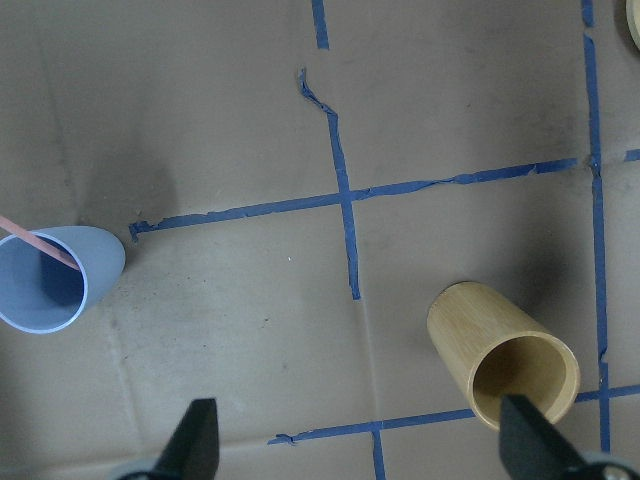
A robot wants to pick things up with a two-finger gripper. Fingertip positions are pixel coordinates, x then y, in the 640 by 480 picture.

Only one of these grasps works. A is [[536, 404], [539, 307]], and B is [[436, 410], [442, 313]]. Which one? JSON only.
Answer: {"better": "A", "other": "slips"}

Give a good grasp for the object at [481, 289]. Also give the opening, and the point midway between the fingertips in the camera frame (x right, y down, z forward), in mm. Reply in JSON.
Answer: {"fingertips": [[460, 398], [552, 327]], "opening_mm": 90, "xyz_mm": [140, 99, 360]}

